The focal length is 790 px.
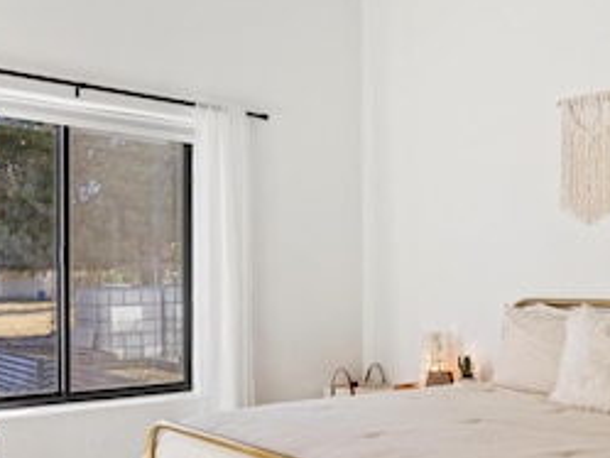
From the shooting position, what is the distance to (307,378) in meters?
4.91

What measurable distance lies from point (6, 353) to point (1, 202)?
77 centimetres

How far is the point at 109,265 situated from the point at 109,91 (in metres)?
0.94

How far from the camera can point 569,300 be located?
4096 mm

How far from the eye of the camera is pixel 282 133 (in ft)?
16.0

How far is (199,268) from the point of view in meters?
4.47

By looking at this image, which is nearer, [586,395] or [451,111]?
[586,395]

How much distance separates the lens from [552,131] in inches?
168

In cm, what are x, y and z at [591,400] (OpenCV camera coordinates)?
(111, 67, 315)

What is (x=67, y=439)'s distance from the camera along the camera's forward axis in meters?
3.88

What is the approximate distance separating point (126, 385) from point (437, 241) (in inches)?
79.0

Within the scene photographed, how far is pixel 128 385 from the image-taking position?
432 centimetres

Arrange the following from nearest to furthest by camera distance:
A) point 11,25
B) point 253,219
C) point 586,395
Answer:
point 586,395
point 11,25
point 253,219

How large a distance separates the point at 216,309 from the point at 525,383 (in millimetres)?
1717

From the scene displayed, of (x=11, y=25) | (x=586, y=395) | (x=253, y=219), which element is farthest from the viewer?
(x=253, y=219)

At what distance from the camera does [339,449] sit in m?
2.33

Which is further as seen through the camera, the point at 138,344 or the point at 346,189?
the point at 346,189

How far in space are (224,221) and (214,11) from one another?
3.99 feet

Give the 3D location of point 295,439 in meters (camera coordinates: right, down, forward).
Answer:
(-0.04, 0.67, 2.46)

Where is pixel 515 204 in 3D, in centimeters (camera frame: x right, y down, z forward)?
(113, -12, 441)

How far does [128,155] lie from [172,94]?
42 centimetres

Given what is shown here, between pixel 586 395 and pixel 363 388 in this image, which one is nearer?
pixel 586 395

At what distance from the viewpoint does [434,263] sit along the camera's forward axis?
480 centimetres
